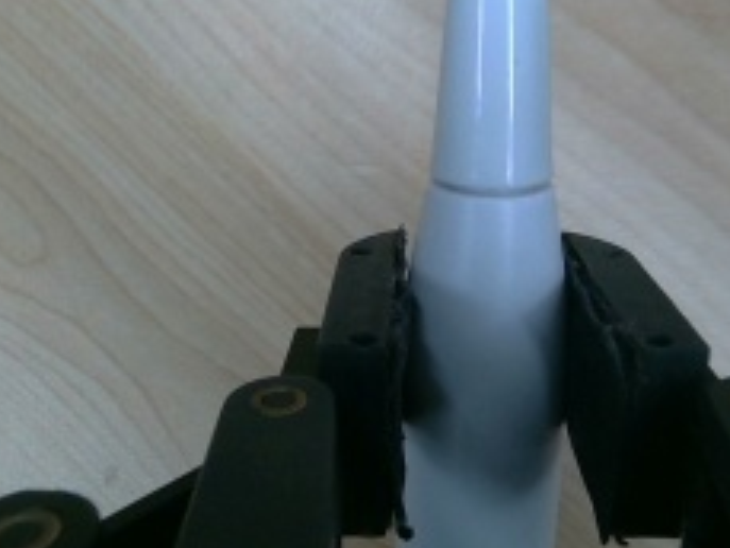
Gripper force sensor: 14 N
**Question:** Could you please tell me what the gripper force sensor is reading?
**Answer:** It reads 14 N.

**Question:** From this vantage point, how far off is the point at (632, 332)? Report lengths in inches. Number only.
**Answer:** 2.9

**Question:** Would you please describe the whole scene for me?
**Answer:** A black gripper is holding a smooth, pale, tapered object with a thin seam around it. Behind it is a light surface with a wood-grain pattern.

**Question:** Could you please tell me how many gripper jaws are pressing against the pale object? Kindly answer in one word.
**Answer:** Two

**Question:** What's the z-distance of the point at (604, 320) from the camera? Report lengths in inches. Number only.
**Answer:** 3.2

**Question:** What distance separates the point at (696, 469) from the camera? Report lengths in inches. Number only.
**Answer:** 2.8

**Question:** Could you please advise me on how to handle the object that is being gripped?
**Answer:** Hold it firmly but gently, as its smooth, glossy surface could slip.

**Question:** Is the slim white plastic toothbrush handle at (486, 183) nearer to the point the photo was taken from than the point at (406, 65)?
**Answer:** yes

